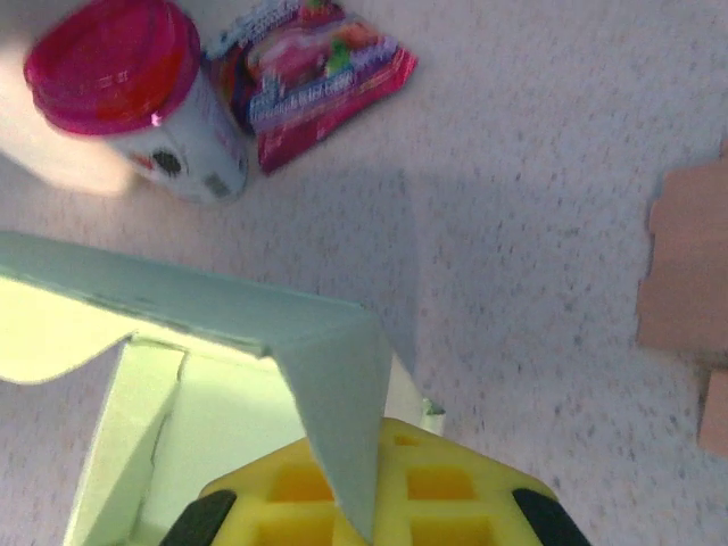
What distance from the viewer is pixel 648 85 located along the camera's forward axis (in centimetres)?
27.3

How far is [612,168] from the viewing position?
255mm

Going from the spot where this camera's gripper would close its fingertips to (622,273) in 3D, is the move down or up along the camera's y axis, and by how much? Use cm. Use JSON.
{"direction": "up", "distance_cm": 3.7}

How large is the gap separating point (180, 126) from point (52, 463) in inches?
8.20

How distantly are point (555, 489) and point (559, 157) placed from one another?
18.3cm

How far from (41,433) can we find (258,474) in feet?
0.910

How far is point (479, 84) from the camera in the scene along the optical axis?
305 mm

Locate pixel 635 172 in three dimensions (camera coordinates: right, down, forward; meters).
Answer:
(0.153, -0.060, 0.250)

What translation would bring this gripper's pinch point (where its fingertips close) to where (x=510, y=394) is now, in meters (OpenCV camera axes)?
(0.069, 0.022, 0.124)

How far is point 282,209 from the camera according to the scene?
29.8 cm

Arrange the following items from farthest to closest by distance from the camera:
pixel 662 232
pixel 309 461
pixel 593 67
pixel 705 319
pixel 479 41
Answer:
pixel 479 41 → pixel 593 67 → pixel 662 232 → pixel 705 319 → pixel 309 461

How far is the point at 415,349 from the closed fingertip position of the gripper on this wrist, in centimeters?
14.6

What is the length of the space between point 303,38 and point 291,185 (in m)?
0.103

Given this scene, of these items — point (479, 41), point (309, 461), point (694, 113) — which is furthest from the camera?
point (479, 41)

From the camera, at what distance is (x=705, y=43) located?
0.905ft

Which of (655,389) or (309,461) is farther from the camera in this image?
(655,389)

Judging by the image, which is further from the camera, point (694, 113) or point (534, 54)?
point (534, 54)

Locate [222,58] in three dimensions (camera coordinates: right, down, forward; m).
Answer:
(-0.106, -0.163, 0.328)

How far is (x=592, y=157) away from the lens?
26.1 cm

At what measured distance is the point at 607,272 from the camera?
9.06 inches

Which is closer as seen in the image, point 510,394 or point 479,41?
point 510,394

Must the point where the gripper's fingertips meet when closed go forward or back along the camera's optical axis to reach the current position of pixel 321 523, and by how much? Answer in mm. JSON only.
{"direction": "back", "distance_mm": 35}

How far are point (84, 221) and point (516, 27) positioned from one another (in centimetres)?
35.4

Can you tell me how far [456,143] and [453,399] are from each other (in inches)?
6.38

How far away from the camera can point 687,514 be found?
181 mm

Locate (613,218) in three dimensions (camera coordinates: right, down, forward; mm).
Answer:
(136, -32, 242)

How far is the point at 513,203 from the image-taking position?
10.23 inches
